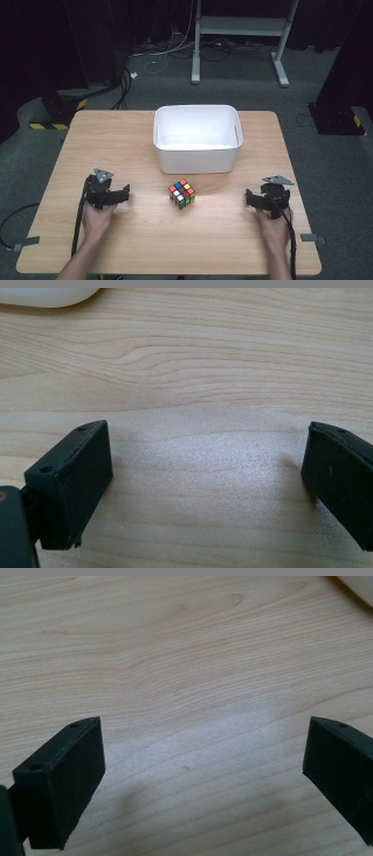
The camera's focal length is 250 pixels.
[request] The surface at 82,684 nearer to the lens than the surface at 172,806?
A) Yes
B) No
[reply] B
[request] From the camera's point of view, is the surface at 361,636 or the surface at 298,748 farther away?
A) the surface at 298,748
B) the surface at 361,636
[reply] B
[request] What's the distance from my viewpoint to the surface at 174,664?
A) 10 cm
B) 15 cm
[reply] B
